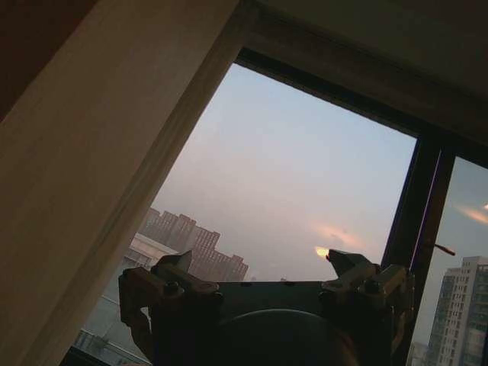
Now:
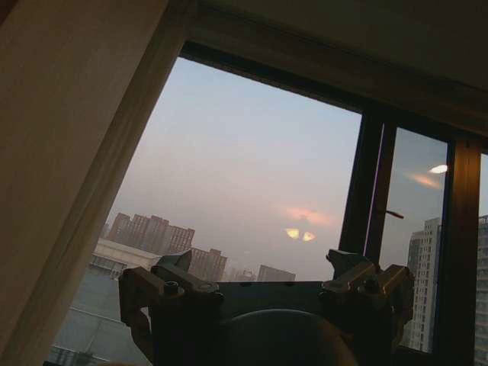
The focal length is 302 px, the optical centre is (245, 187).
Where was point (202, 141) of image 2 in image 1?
[247, 148]
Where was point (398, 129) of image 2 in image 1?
[457, 158]
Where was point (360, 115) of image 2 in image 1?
[414, 139]
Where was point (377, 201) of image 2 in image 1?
[425, 234]
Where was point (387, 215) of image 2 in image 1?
[436, 249]
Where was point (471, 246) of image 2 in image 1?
out of view
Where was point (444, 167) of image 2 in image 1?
out of view
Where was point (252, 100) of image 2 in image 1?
[302, 112]
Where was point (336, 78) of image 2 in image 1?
[394, 99]
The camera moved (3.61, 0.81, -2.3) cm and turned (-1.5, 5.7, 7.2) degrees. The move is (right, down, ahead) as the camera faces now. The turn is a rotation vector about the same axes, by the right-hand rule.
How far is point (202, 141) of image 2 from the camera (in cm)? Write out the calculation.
Same point in image 1: (247, 148)
Lens distortion: small
With the camera's turn undone = (247, 148) rotated by (1.5, -5.7, -7.2) degrees = (211, 142)
Disparity in x = 211 - 202 = 9 px, too small to triangulate
Depth ≈ 105.4 cm
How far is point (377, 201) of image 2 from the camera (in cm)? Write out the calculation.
Same point in image 1: (425, 234)
Lens distortion: small
With the camera's turn undone = (425, 234) rotated by (1.5, -5.7, -7.2) degrees = (390, 204)
Disparity in x = 390 - 377 = 13 px
Pixels from centre = 390 - 245 = 145 px
Depth = (focal length * move right - pixels from centre * move ahead) / disparity = (302 * 3.61 - 145 * (-2.3)) / 13 = (1090.22 - (-333.5)) / 13 = 1423.72 / 13 = 109.5 cm
